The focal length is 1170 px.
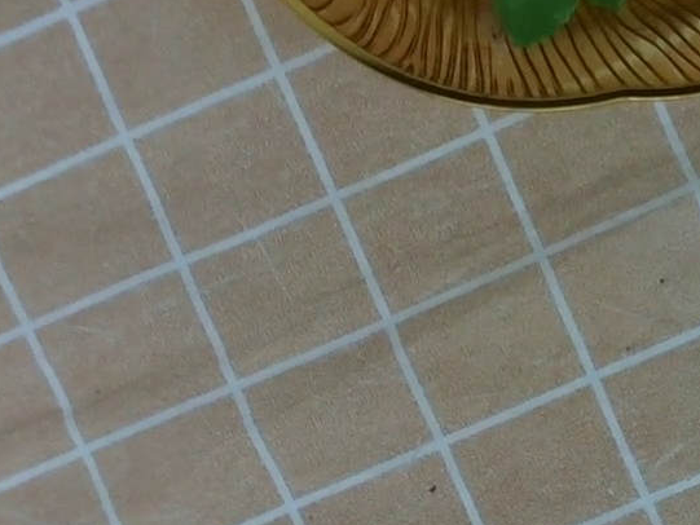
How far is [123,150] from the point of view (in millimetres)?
355

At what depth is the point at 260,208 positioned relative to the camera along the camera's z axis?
0.348 metres

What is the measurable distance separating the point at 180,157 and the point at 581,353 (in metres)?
0.129

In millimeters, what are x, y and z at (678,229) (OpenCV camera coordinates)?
(93, -10, 326)

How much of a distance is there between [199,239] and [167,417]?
0.172ft

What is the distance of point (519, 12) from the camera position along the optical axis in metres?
0.324

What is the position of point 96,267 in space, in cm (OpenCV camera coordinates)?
(-7.3, 0.2, 35.5)

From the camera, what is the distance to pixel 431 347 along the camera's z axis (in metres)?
0.337

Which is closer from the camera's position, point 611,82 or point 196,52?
point 611,82

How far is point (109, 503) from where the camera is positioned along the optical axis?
35.1 centimetres

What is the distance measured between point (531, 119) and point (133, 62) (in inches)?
4.56

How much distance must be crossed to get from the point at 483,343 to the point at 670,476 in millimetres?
67

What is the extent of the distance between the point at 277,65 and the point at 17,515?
0.152 meters

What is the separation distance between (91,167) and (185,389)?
0.230 feet

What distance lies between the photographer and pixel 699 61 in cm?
30.5

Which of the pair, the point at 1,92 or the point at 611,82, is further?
the point at 1,92

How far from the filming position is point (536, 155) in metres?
0.335

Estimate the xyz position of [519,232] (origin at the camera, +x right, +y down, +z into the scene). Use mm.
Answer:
(48, -9, 334)

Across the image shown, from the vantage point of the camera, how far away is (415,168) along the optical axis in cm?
34.1

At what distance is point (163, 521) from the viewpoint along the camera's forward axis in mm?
348

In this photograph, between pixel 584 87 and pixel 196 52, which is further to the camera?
pixel 196 52
